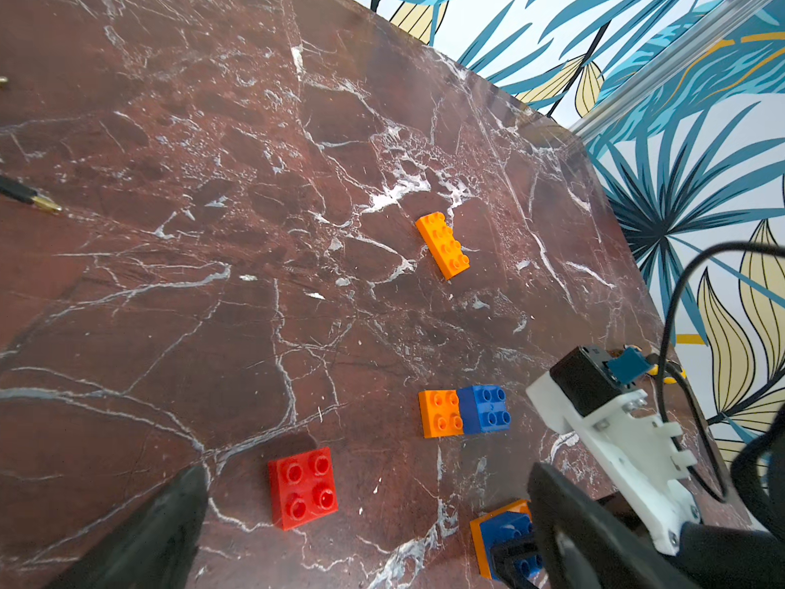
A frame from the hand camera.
Input: Along the gripper's pointing direction, would the spare orange brick lie beyond a 11 centimetres advance?
[A] Yes
[B] No
Output: [A]
Input: Where does the spare orange brick sit, left or right, with respect to the gripper?
[A] right
[B] left
Output: [A]
